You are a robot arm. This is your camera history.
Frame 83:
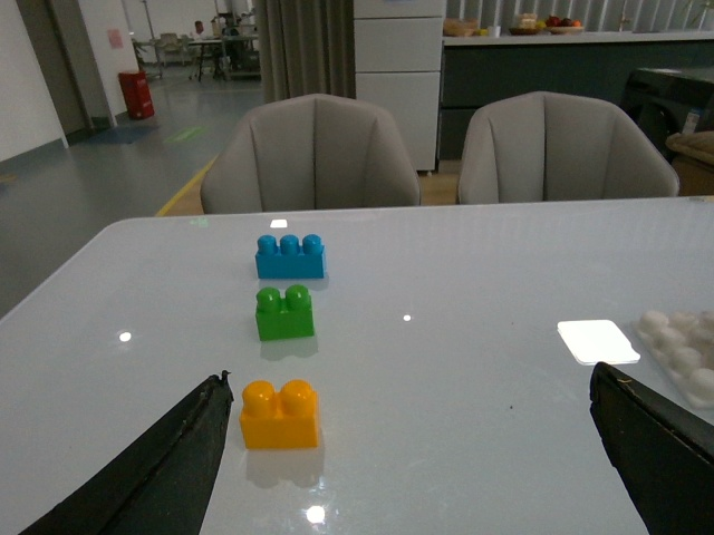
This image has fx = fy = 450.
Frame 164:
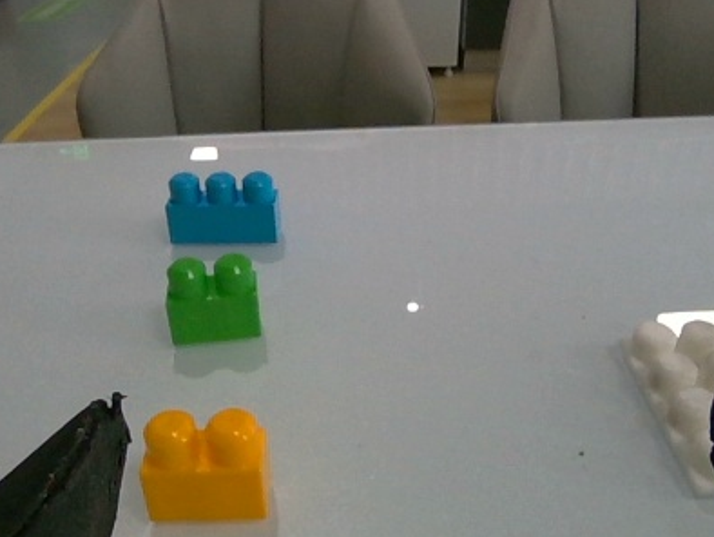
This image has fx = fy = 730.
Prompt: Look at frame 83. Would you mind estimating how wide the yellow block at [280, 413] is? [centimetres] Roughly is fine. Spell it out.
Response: Seven centimetres

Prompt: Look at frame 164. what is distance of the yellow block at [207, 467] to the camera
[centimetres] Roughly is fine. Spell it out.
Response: Thirty-seven centimetres

